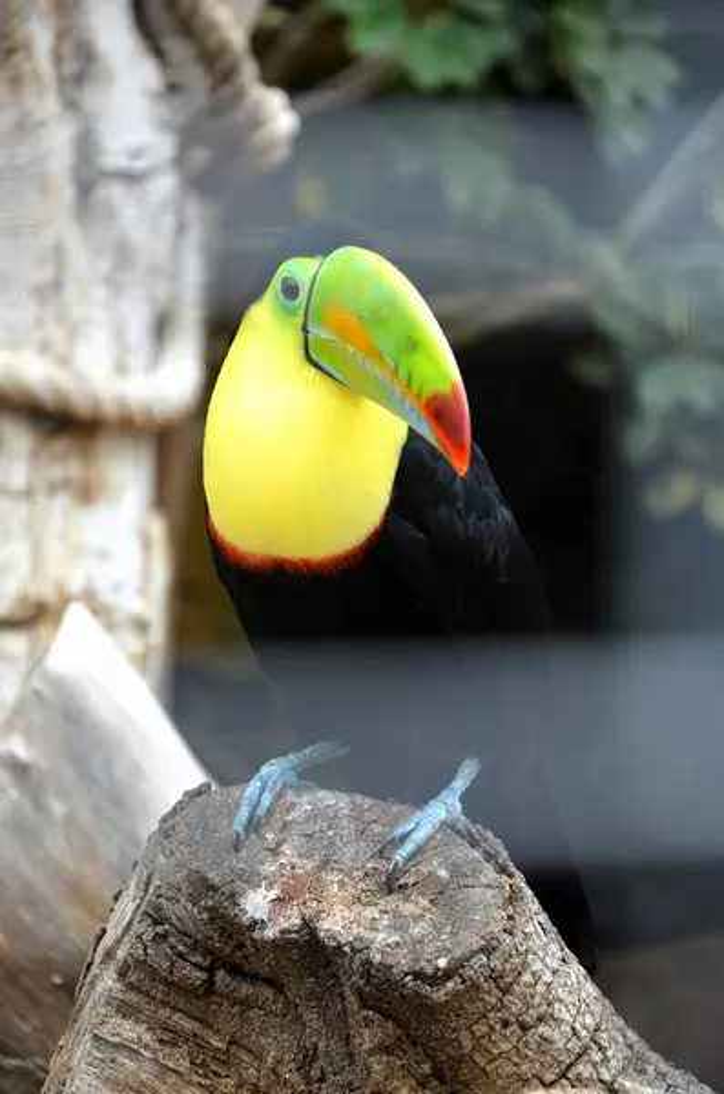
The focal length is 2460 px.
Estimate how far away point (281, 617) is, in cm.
129.0
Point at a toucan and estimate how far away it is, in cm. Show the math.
Pixel: (378, 557)
Endpoints: (279, 245), (591, 967)
Apparent span = √((591 - 279)² + (967 - 245)²) = 787 px
Physical span ≈ 40.0 cm
Distance from the camera = focal length · physical span / apparent span = 2460 · 40.0 / 787 = 125.0 cm
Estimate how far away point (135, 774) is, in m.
1.400
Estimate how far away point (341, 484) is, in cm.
121.1
